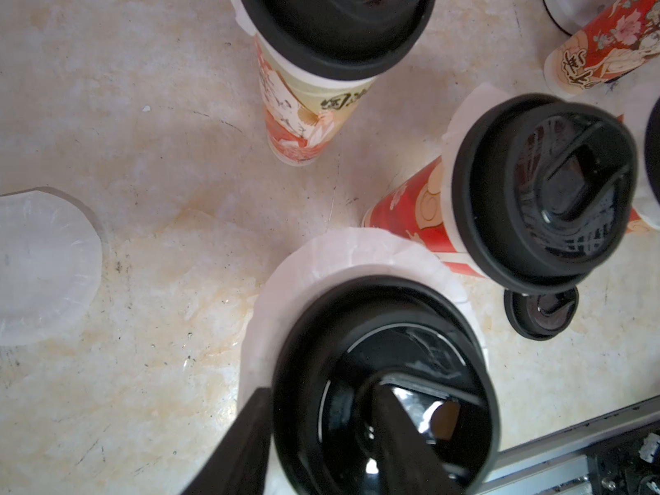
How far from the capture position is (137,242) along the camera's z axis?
246 millimetres

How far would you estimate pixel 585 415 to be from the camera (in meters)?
0.36

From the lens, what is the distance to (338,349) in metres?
0.09

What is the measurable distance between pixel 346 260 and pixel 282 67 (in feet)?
0.30

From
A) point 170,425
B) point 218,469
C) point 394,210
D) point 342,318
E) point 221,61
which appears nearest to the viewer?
point 218,469

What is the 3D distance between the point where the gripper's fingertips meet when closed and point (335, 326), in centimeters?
2.4

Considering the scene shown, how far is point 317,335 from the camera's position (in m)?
0.10

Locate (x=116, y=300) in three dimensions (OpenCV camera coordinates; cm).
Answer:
(-18.9, 4.4, 24.0)

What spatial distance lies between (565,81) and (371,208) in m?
0.30

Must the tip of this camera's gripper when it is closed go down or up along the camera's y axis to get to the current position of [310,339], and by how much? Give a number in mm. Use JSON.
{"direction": "up", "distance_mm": 18}

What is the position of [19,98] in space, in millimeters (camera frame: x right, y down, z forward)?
(-267, -120, 228)

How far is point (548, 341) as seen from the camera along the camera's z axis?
34.8 centimetres

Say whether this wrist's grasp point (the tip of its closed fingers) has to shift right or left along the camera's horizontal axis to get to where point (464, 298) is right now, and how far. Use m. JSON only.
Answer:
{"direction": "right", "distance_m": 0.063}

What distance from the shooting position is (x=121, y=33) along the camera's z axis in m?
0.25

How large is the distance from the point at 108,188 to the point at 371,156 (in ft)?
0.83

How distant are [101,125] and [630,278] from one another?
638 millimetres

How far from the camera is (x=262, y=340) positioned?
104 mm

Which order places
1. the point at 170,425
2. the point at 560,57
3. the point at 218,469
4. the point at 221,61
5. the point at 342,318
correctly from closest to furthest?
the point at 218,469 → the point at 342,318 → the point at 170,425 → the point at 221,61 → the point at 560,57

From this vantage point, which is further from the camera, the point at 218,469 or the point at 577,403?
the point at 577,403

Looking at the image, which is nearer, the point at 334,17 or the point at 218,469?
the point at 218,469

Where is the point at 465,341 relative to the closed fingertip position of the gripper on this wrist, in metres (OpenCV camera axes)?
(0.053, -0.017, 0.009)

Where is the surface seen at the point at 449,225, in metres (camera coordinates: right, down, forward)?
(0.060, -0.011, 0.144)

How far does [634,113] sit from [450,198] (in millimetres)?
140

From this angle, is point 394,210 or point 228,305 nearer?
point 394,210

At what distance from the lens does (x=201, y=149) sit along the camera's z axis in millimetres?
262

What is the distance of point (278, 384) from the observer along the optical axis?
9.5 cm

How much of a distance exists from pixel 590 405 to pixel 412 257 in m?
0.42
